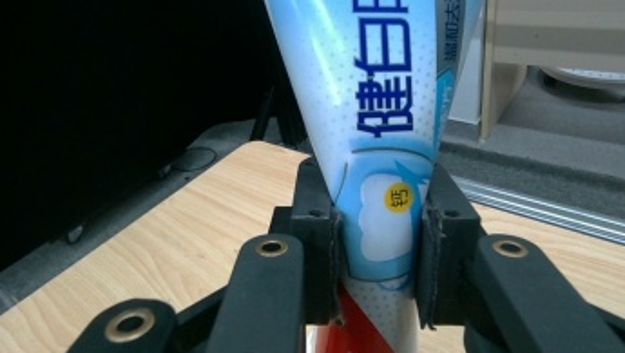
What depth does the camera see the tube near (x=384, y=125) at in metres? Answer: 0.075 m.
What depth does the camera see the point at (x=118, y=66) at in metres? Answer: 1.172 m.
What depth does the camera see the point at (x=567, y=89) at in metres? Answer: 1.622 m.
What depth does the camera see the point at (x=531, y=22) at in metres? Answer: 1.167 m.
What depth does the camera see the point at (x=73, y=337) at in metres? Answer: 0.385 m.
